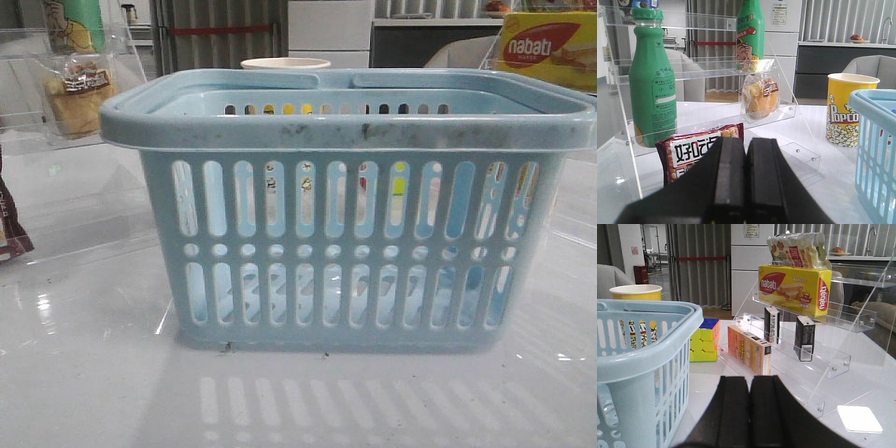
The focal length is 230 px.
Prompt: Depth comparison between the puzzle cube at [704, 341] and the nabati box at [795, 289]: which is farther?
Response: The farther one is the puzzle cube.

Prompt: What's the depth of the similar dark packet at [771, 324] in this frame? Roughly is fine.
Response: Its depth is about 19 inches.

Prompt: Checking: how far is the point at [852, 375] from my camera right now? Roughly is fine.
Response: It's 21 inches away.

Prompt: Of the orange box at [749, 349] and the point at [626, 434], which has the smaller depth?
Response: The closer one is the point at [626, 434].

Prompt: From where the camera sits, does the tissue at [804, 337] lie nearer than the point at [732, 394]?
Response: No.

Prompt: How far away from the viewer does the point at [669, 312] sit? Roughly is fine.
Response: It's about 15 inches away.

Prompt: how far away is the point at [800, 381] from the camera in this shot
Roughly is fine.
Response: The point at [800, 381] sits about 20 inches away.

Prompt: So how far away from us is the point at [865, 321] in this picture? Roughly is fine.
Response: Looks like 15 inches.

